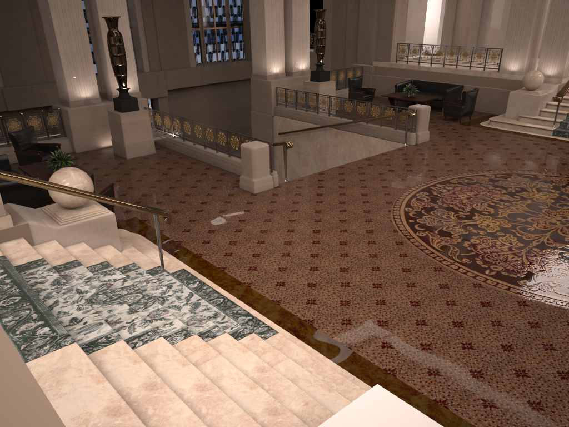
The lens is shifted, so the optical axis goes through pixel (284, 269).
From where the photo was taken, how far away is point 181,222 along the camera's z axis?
7665 mm

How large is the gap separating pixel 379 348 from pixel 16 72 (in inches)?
647

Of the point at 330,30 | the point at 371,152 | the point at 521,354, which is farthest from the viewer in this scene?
the point at 330,30

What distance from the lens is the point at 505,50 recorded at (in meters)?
13.6

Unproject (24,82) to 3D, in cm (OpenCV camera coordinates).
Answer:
(-863, -620, 1622)

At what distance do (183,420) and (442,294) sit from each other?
3.72 metres

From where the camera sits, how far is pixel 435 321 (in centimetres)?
519

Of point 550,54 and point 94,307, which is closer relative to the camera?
point 94,307

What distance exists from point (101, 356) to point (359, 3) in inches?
672

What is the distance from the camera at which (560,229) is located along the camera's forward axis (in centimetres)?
718

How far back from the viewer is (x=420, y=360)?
4638 millimetres

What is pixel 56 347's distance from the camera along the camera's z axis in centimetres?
334

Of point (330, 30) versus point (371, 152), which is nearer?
point (371, 152)

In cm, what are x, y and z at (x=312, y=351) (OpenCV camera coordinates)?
(27, 80, 478)

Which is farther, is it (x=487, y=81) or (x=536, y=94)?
(x=487, y=81)

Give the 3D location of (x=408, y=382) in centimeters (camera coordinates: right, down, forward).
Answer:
(111, 101, 438)

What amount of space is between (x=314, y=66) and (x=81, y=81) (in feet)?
35.7

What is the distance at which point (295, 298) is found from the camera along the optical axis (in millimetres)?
5637

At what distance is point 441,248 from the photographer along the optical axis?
264 inches

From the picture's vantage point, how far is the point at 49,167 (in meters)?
8.88

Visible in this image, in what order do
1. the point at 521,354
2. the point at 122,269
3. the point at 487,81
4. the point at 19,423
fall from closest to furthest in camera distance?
the point at 19,423 < the point at 521,354 < the point at 122,269 < the point at 487,81

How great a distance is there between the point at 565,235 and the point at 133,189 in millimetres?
7192

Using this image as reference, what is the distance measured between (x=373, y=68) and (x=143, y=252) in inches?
528
